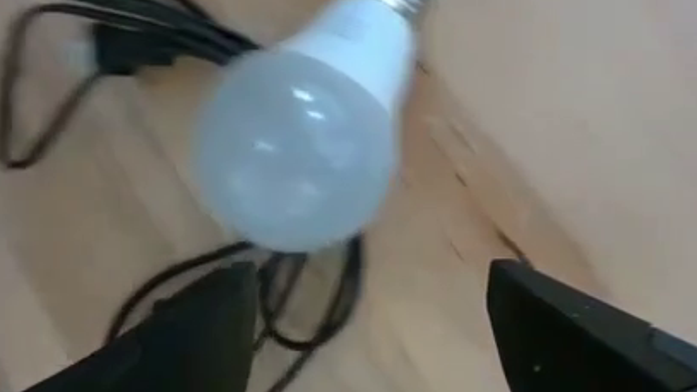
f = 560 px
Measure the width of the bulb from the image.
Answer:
Around 0.047 meters.
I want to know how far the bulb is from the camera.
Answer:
Around 0.141 meters.
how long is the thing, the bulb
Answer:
Around 0.070 meters.
